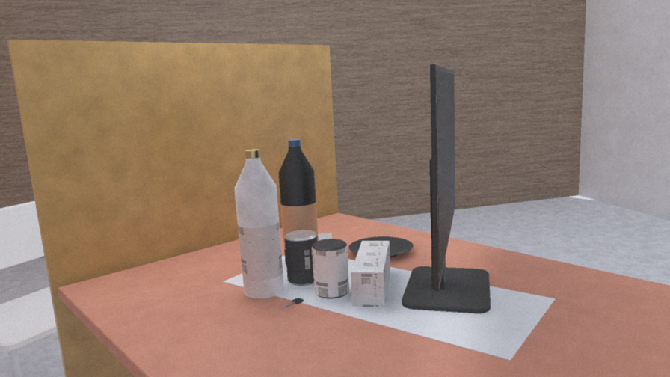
lens-to-bottle seen at [259, 230] distance:
105 cm.
real distance the can seen at [330, 268] to the box seen at [371, 274]:
9 cm.
farthest of the monitor seen at [458, 281] and the point at [323, 230]:
The point at [323, 230].
estimated depth of the can seen at [330, 268]:
104 cm.
3D dist the monitor seen at [458, 281] to the bottle seen at [259, 230]:
44 cm.
the point at [234, 211] distance from viewpoint:
153 cm.
